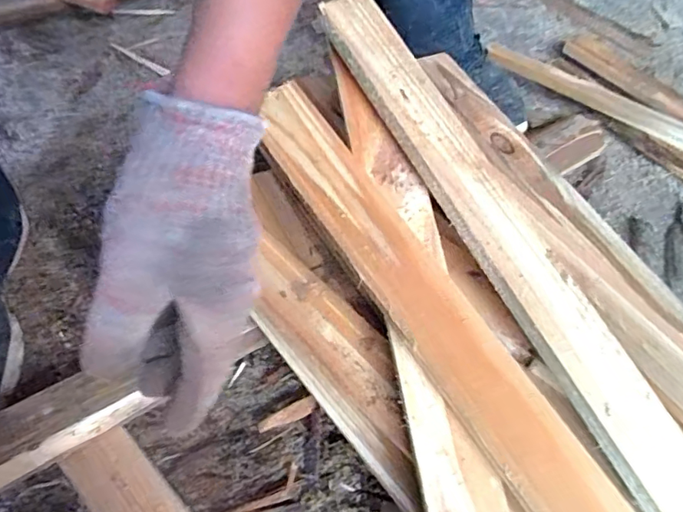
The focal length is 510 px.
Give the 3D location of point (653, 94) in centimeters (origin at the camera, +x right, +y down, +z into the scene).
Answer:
(40.5, -20.6, 69.6)

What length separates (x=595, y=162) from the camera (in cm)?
62.7

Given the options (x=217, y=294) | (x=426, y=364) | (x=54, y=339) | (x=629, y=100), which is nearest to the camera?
(x=217, y=294)

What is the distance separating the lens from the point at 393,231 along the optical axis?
384 mm

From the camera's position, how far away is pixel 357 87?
1.453 ft

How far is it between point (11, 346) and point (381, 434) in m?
0.347

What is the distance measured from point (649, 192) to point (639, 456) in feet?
1.313

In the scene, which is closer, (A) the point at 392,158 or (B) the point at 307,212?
(A) the point at 392,158

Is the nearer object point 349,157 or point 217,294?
point 217,294

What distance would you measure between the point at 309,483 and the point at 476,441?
14.6cm

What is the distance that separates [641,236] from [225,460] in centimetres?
49.4

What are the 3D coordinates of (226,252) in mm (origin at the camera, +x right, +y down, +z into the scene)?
(-55, -1, 245)

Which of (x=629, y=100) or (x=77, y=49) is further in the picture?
(x=77, y=49)

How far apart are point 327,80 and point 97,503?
0.454m

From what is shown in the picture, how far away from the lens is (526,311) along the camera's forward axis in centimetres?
35.6

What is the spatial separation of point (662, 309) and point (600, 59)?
445 millimetres

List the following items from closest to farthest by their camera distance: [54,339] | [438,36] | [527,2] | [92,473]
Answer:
[92,473]
[54,339]
[438,36]
[527,2]

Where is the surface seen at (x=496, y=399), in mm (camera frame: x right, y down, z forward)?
(101, 95, 328)

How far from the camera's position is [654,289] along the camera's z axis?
0.465m

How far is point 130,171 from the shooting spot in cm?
23.4

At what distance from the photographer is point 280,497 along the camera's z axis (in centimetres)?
37.9

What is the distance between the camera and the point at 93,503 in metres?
0.366

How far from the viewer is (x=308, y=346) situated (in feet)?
1.305
